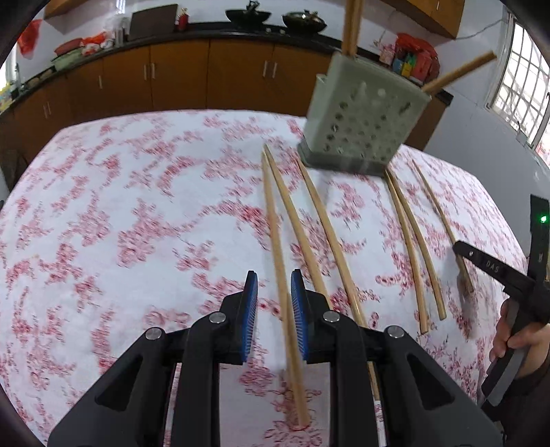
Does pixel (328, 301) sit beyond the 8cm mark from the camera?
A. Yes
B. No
A
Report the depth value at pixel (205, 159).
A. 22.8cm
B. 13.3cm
A
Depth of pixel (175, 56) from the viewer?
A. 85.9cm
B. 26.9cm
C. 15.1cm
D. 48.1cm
A
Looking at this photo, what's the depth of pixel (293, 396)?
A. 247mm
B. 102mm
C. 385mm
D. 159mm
B
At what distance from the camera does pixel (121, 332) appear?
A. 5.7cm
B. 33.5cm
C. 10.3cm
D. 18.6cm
C
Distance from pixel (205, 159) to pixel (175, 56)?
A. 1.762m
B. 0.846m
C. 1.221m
C
